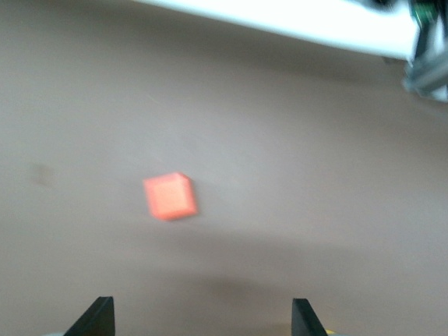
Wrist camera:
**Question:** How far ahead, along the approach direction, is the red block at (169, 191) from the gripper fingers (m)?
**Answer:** 0.225 m

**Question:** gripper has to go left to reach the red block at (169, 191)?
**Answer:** Yep

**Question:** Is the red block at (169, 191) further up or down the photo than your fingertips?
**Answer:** Up

